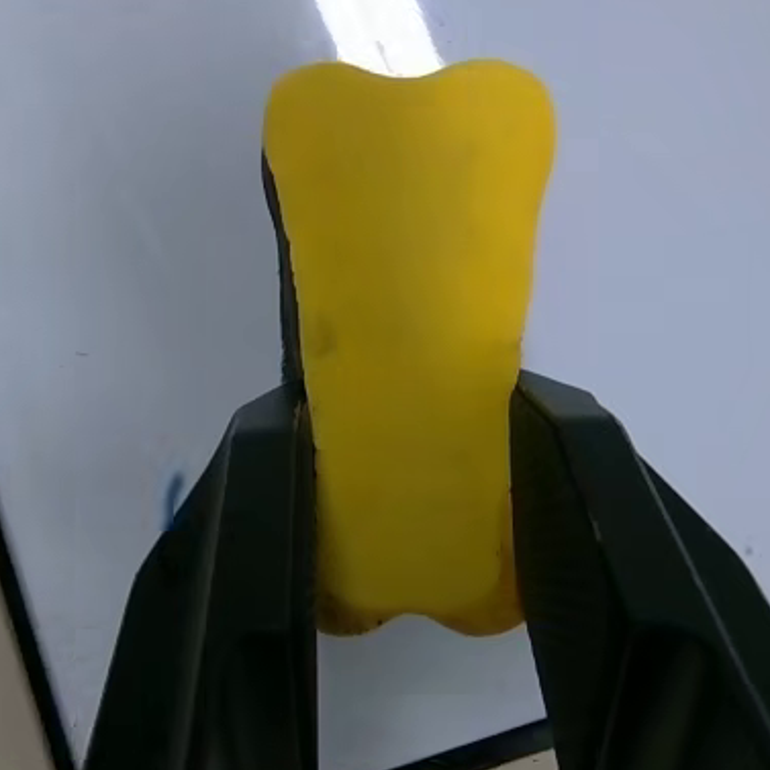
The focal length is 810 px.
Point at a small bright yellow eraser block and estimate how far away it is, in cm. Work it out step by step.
Location: (407, 180)
Endpoints: (409, 80), (409, 611)
Apparent size = 611 − 80 = 531 px
Physical size ≈ 5.9 cm
Depth = focal length × physical size ÷ apparent size = 810 × 5.9 ÷ 531 = 9.0 cm
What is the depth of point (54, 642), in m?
0.15
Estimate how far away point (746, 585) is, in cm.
6.6
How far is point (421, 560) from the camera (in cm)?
8.9
